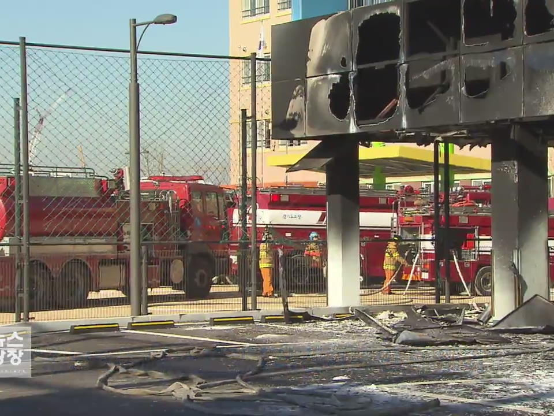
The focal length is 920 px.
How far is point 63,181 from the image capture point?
20835 millimetres

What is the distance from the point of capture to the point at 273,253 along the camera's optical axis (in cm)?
2191

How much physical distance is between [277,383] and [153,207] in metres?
14.5

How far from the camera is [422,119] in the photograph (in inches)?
623

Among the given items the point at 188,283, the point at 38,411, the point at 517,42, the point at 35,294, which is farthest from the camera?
the point at 188,283

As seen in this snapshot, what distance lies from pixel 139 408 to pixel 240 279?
9428mm

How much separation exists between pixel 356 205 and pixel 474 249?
7.99 meters

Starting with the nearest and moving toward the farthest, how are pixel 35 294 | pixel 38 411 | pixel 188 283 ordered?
pixel 38 411 → pixel 35 294 → pixel 188 283

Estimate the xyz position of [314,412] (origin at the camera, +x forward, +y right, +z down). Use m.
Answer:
(8.60, 0.35, 1.91)

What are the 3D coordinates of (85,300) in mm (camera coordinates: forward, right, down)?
(19413, -4033, 1935)

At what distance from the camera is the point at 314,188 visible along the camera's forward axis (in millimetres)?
29341

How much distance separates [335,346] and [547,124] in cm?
561

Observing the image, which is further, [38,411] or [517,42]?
[517,42]

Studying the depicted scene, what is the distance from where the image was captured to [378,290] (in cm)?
2259

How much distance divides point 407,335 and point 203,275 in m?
10.7

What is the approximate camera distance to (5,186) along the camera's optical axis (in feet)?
67.5

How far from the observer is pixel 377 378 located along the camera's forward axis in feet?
34.8

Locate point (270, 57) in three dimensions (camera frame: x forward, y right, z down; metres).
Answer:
(18.05, -0.12, -2.95)

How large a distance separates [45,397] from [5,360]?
3.00m

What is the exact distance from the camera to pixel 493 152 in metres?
16.1

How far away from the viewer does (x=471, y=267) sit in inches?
989

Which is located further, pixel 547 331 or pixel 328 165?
pixel 328 165

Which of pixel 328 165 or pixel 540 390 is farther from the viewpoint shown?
pixel 328 165
